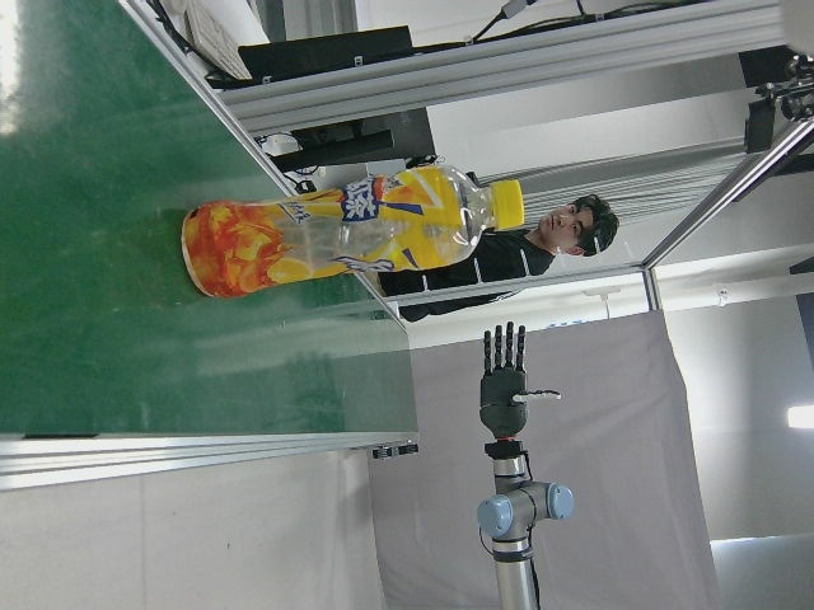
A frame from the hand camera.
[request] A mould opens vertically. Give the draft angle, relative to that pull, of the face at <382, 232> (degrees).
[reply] 4
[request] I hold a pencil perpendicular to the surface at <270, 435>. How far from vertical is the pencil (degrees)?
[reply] 0
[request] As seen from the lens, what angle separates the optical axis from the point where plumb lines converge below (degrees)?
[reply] 84
